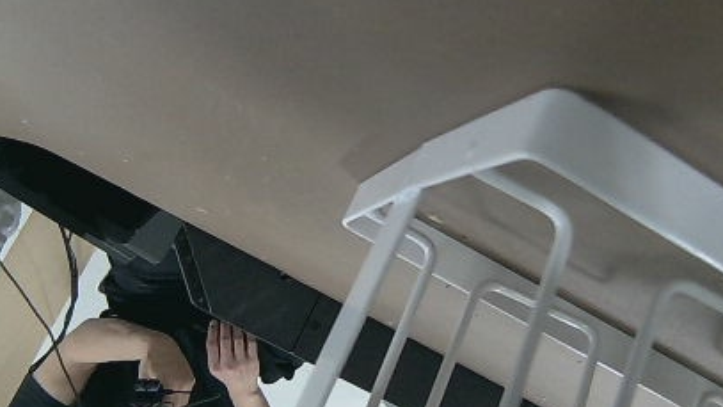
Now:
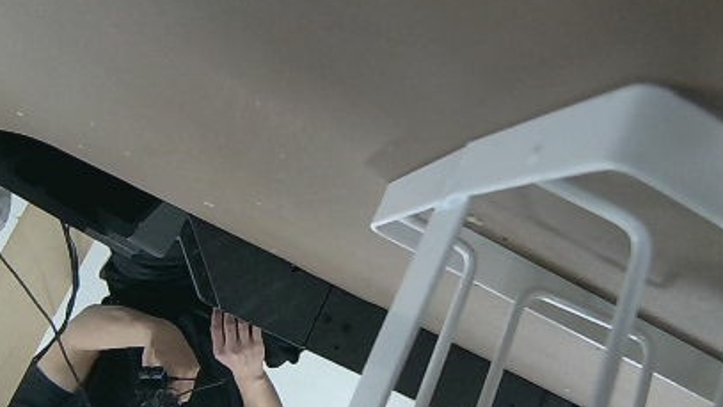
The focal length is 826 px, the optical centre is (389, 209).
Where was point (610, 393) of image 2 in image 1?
[535, 361]
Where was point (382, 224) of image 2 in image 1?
[352, 220]
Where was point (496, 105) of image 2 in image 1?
[441, 108]
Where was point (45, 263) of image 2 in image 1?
[45, 273]
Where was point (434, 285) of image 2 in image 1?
[385, 270]
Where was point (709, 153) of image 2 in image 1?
[607, 147]
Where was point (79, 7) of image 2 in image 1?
[81, 19]
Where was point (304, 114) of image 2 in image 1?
[282, 118]
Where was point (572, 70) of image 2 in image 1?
[497, 76]
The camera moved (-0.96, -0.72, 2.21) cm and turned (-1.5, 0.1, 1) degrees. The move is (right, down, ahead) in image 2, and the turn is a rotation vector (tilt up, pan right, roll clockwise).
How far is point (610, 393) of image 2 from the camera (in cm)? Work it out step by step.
In image 1: (535, 361)
Lens distortion: small
Corrected for the turn = (535, 361) rotated by (1.5, -0.1, -1) degrees = (535, 336)
Shift in x = 535 - 610 = -75 px
Pixels from centre = 535 - 389 = 146 px
Depth = (focal length · move right - pixels from centre · move ahead) / shift = (826 · (-0.96) - 146 · 2.21) / (-75) = (-792.96 - 322.66) / (-75) = -1115.62 / (-75) = 14.9 cm
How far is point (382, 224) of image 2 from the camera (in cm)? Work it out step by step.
In image 1: (352, 220)
Lens distortion: small
Corrected for the turn = (352, 220) rotated by (1.5, -0.1, -1) degrees = (351, 199)
Shift in x = 351 - 382 = -31 px
Pixels from centre = 351 - 389 = -38 px
Depth = (focal length · move right - pixels from centre · move ahead) / shift = (826 · (-0.96) - (-38) · 2.21) / (-31) = (-792.96 - (-83.98)) / (-31) = -708.98 / (-31) = 22.9 cm
